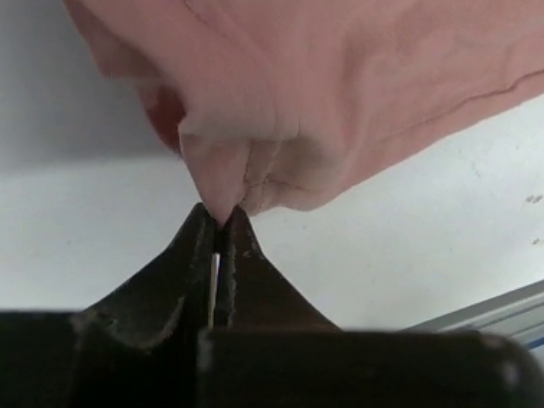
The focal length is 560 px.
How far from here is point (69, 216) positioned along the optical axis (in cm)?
16.2

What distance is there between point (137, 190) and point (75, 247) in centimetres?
2.9

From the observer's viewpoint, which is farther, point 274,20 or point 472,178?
point 472,178

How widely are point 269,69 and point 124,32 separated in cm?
3.7

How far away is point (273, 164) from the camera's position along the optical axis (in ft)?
0.564

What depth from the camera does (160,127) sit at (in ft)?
0.484

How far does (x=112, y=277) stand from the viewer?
0.190 meters

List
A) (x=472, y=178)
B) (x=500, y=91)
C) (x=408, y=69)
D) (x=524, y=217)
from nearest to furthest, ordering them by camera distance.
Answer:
1. (x=408, y=69)
2. (x=500, y=91)
3. (x=472, y=178)
4. (x=524, y=217)

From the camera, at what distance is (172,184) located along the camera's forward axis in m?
0.168

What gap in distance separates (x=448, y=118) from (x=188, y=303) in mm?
133

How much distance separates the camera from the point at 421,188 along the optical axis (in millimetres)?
216

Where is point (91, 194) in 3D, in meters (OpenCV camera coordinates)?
(-0.052, -0.003, 0.159)

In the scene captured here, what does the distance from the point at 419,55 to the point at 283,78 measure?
45 mm

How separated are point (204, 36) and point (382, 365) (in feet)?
0.352

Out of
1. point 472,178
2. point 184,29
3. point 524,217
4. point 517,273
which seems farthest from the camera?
point 517,273

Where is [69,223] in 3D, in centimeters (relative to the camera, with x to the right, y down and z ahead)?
(-6.0, 0.6, 16.5)

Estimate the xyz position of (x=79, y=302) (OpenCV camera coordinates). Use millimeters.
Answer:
(-66, 34, 194)

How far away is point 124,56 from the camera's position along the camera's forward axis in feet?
0.410

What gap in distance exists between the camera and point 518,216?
0.259 metres

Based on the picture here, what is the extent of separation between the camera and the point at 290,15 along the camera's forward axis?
0.135 metres

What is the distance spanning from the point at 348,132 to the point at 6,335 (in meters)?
0.142

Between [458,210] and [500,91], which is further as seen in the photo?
[458,210]
